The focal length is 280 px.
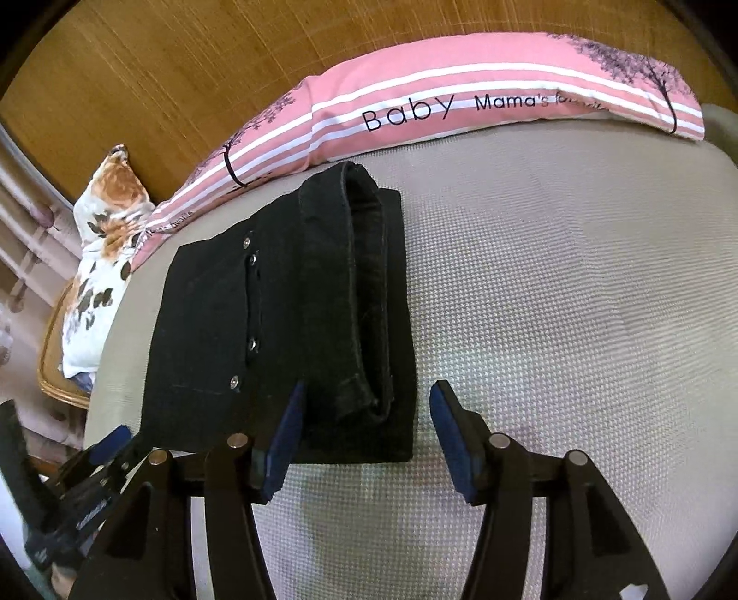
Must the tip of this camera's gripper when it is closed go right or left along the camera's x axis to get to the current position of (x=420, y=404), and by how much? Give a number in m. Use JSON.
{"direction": "right", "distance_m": 0.028}

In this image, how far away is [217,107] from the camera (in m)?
0.378

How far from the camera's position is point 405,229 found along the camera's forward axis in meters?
0.213

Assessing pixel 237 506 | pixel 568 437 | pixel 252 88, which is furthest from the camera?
pixel 252 88

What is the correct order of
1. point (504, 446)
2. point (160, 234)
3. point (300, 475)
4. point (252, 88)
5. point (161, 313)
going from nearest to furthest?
point (504, 446) → point (300, 475) → point (161, 313) → point (252, 88) → point (160, 234)

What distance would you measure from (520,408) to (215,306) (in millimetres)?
220

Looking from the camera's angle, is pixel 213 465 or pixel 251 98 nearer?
pixel 213 465

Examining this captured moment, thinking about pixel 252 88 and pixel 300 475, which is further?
pixel 252 88

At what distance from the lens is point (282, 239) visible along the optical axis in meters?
0.179

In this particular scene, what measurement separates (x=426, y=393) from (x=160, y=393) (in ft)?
0.736

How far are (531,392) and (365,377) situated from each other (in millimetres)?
90

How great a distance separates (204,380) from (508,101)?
0.362 m

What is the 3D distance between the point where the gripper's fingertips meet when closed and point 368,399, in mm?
11

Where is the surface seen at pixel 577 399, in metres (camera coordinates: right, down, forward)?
(0.112, 0.045, 0.116)

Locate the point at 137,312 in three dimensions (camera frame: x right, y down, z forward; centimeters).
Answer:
(-39.6, -0.2, 37.3)

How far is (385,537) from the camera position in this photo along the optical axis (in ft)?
0.394

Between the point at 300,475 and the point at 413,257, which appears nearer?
the point at 300,475

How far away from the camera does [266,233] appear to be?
0.629 feet

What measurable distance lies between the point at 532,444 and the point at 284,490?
15.1 centimetres

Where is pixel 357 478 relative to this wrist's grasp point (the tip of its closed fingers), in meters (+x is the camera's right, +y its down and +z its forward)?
(-0.007, 0.057, 0.014)

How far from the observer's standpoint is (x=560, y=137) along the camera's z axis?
20.0cm

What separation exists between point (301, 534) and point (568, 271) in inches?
9.35

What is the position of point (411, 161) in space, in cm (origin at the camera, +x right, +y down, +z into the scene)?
(4.4, -15.2, 25.3)

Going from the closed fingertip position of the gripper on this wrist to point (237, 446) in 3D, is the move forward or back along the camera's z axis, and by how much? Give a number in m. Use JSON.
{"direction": "back", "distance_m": 0.054}

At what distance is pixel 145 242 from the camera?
435mm

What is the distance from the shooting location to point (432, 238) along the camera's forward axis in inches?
7.87

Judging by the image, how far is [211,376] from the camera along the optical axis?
0.178m
